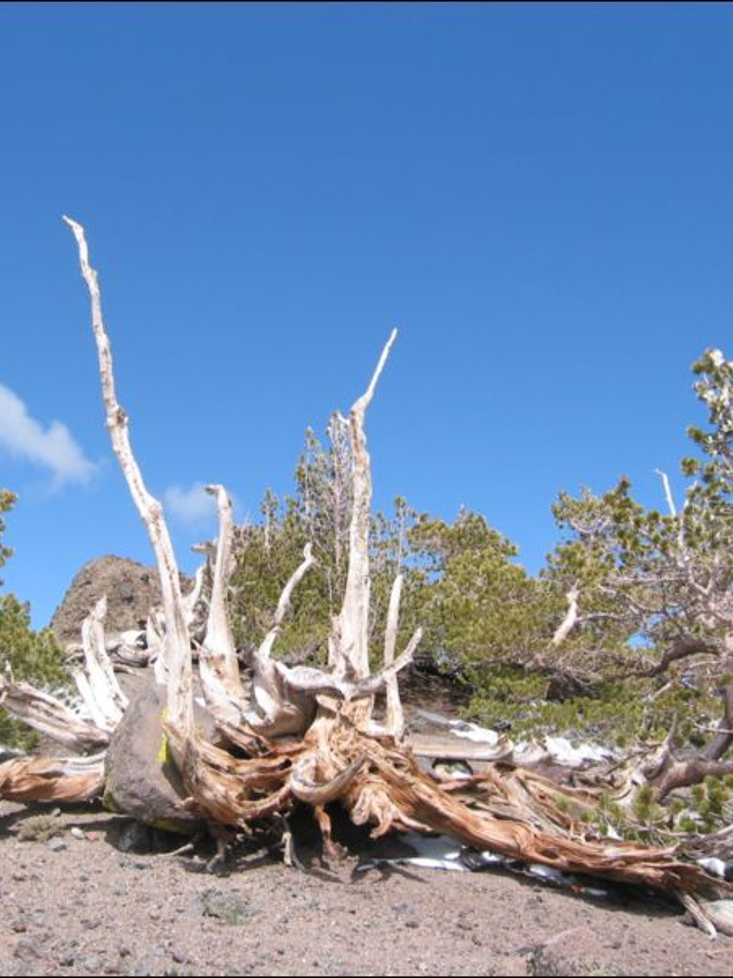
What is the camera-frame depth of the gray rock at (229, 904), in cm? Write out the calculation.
Edge pixels: (199, 903), (253, 911)
Actual size across the line of sight ≈ 32.0 cm
Apparent size = √((253 - 199)² + (911 - 903)²) = 55 px
Focal length ≈ 910 px
Depth = focal length × actual size / apparent size = 910 × 32.0 / 55 = 529.5 cm
